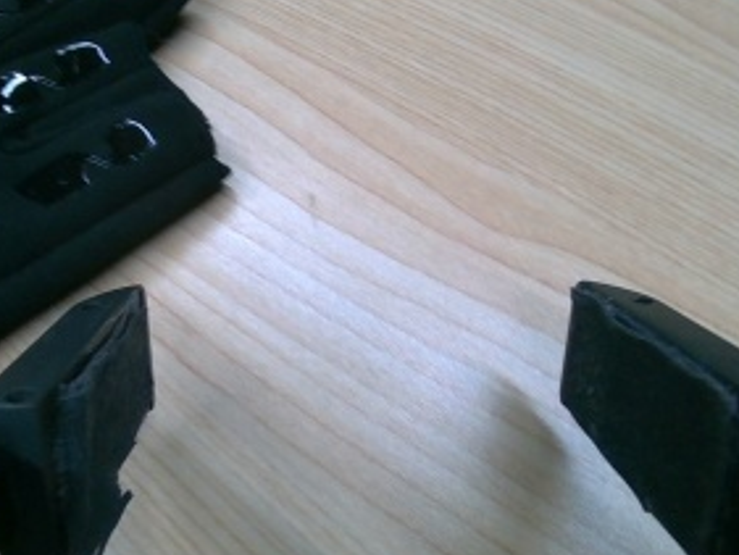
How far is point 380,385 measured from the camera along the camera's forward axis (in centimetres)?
11.4

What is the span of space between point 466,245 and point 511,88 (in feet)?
0.18

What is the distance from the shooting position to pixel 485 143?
0.491 ft

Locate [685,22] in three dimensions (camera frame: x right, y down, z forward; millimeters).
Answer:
(94, -77, 182)

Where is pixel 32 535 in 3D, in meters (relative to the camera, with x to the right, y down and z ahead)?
(-0.036, 0.028, 0.058)

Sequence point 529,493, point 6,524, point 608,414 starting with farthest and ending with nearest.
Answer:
1. point 529,493
2. point 608,414
3. point 6,524

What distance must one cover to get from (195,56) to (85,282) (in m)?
0.07

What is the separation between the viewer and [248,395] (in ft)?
0.36

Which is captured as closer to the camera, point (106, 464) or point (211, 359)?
point (106, 464)

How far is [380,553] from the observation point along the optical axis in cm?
9.9

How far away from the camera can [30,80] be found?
5.07 inches

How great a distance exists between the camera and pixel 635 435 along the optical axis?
8.0 cm

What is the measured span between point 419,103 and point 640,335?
96 mm

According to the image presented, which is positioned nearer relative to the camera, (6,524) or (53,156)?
(6,524)

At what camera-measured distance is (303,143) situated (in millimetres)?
144

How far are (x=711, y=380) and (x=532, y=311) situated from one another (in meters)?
0.06

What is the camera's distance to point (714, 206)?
146mm

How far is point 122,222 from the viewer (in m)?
0.12

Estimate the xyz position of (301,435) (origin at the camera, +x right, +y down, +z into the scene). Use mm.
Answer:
(-13, 30, 107)

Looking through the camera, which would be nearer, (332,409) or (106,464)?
(106,464)

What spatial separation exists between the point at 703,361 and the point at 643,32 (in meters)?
0.14

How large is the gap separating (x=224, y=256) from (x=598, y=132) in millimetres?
102

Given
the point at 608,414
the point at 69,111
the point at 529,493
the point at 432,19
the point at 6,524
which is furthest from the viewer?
the point at 432,19
